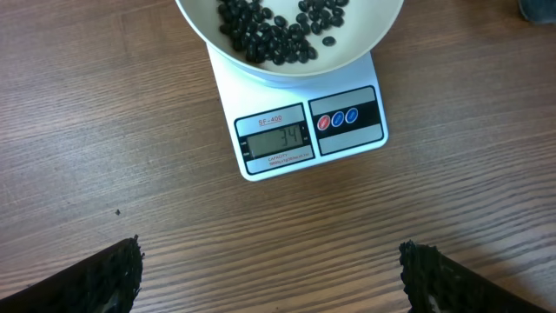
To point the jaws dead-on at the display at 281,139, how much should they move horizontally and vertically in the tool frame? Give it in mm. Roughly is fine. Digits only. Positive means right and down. 2, 32
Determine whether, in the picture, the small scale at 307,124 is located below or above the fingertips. above
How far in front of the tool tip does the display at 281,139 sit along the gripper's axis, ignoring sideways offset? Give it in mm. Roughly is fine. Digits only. 180
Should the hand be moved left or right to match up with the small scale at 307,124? right
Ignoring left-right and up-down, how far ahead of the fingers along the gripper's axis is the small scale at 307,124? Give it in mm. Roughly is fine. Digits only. 188
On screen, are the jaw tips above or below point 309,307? above
